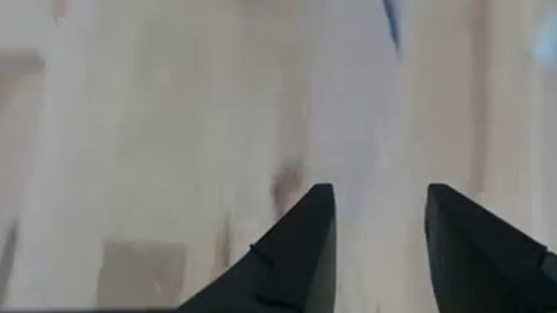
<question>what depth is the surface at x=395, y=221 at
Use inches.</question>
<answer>12.2 inches.</answer>
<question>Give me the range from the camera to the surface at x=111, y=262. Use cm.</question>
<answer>29.4 centimetres.</answer>
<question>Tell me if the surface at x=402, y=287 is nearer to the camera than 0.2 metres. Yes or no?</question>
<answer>No.</answer>
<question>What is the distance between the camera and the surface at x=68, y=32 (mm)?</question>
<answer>310 millimetres.</answer>
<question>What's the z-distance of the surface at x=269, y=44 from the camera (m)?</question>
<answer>0.321 metres.</answer>
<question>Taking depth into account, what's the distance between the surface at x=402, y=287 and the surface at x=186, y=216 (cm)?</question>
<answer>13.4 centimetres.</answer>
